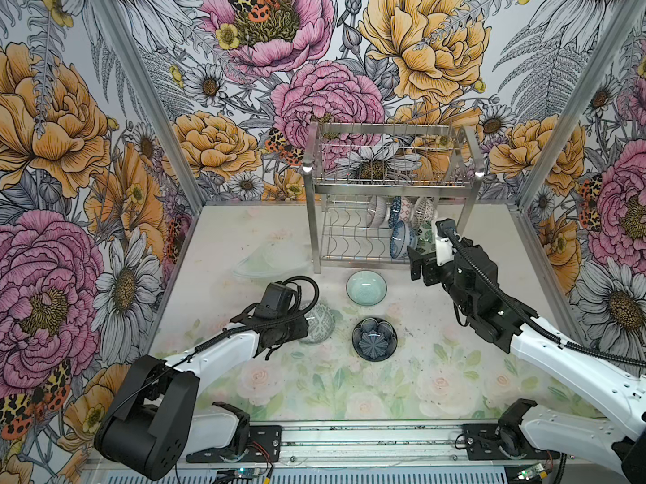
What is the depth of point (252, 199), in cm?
125.9
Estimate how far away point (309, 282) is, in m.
0.800
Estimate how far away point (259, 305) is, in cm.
71.2
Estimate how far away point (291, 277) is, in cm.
83.1
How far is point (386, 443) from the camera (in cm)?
77.0
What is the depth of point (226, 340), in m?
0.565
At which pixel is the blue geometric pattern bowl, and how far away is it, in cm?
(395, 209), 115.5 cm
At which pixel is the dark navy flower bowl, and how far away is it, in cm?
(374, 339), 89.8 cm
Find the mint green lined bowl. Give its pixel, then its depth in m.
(366, 287), 0.996 m
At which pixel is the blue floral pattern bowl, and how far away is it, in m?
(397, 234), 1.069 m
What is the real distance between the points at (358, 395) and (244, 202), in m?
0.792
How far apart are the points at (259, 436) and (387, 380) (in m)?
0.320
